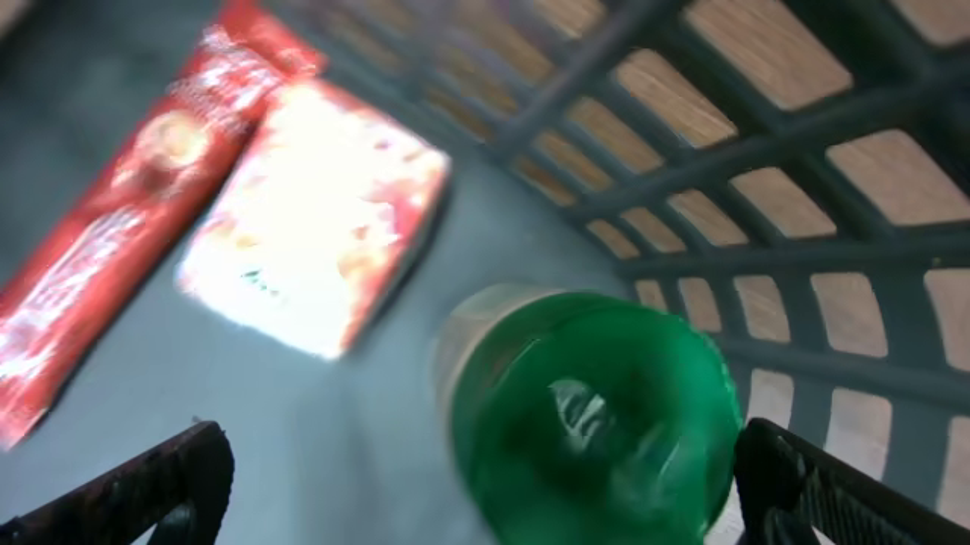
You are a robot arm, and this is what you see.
<question>Would a small rightward step of the gripper, as seen by the wrist camera, shrink its side-to-side gap to the red sachet at column 105, row 227?</question>
<answer>No</answer>
<question>After a horizontal mirror of the image, is the red-and-white packet at column 317, row 212 found to the left or right of the red sachet at column 105, row 227?</question>
<answer>Left</answer>
